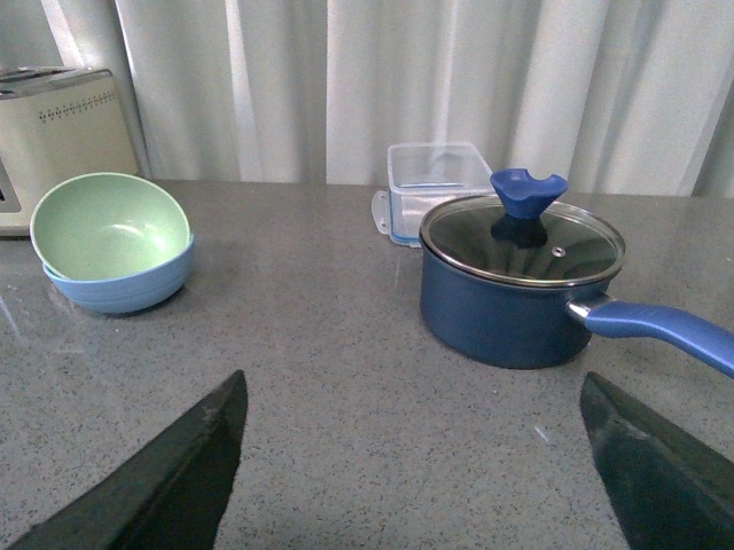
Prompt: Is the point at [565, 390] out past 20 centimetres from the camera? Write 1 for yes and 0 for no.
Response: 1

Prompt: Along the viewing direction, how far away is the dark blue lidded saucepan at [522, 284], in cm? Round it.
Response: 33 centimetres.

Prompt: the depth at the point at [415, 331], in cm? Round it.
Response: 42 centimetres.

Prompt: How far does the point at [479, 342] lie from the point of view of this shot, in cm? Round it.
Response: 38 centimetres.

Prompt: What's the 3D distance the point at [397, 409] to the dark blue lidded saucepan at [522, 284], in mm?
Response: 131 millimetres.

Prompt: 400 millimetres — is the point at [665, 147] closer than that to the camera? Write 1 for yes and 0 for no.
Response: 0

